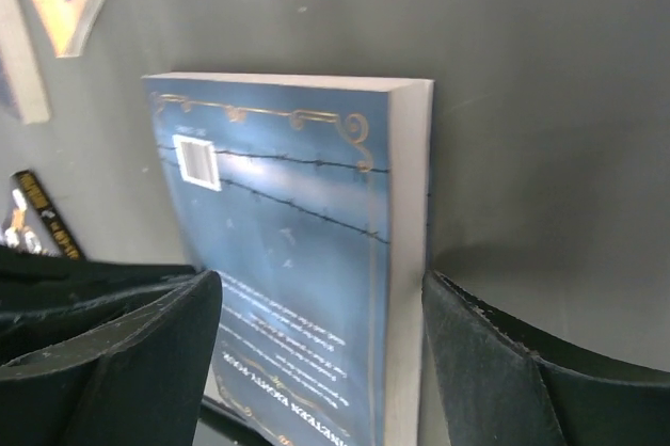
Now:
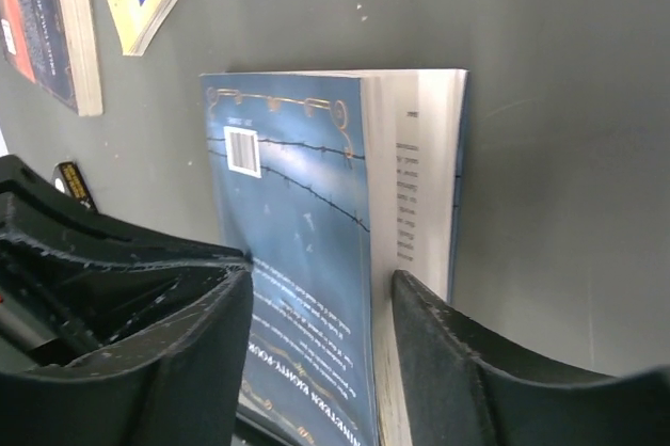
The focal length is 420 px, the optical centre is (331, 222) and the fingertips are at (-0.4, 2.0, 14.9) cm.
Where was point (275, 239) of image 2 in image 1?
[242, 254]
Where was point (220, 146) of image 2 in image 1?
[171, 155]
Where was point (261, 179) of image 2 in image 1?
[222, 192]
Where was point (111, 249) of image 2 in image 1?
[46, 293]
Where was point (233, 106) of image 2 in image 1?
[181, 113]
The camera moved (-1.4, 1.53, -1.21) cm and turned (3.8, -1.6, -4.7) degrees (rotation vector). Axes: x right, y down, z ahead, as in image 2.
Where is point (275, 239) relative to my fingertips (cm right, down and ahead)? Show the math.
In image 1: (242, 254)
Lens distortion: small
Without the rotation = (242, 254) rotated by (-3.8, 1.6, 4.7) degrees = (250, 275)
Parallax in y = 275 - 239 = 36 px
Pixels from centre = 275 - 222 = 53 px
Depth = (focal length * move down - pixels from centre * move ahead) / parallax = (420 * 1.53 - 53 * (-1.21)) / 36 = (642.6 - (-64.13)) / 36 = 706.73 / 36 = 19.6 cm
Right of the camera = (x - centre x) * depth / focal length = (275 - 331) * 19.6 / 420 = -2.6 cm
Down from the camera = (y - centre y) * depth / focal length = (239 - 222) * 19.6 / 420 = 0.8 cm
From the fingertips = (right, down, depth) - fingertips = (-2.6, 0.8, 19.6) - (-0.4, 2.0, 14.9) = (-2.2, -1.2, 4.7) cm
Is that point where the fingertips would close? no
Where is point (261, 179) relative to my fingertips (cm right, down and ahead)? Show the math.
In image 1: (222, 192)
Lens distortion: small
Without the rotation = (222, 192) rotated by (-3.8, 1.6, 4.7) degrees = (236, 212)
Parallax in y = 212 - 179 = 33 px
Pixels from centre = 212 - 222 = -10 px
Depth = (focal length * move down - pixels from centre * move ahead) / parallax = (420 * 1.53 - (-10) * (-1.21)) / 33 = (642.6 - 12.1) / 33 = 630.5 / 33 = 19.1 cm
Right of the camera = (x - centre x) * depth / focal length = (261 - 331) * 19.1 / 420 = -3.2 cm
Down from the camera = (y - centre y) * depth / focal length = (179 - 222) * 19.1 / 420 = -2.0 cm
From the fingertips = (right, down, depth) - fingertips = (-3.2, -2.0, 19.1) - (-0.4, 2.0, 14.9) = (-2.8, -4.0, 4.2) cm
Is that point where the fingertips would close? no
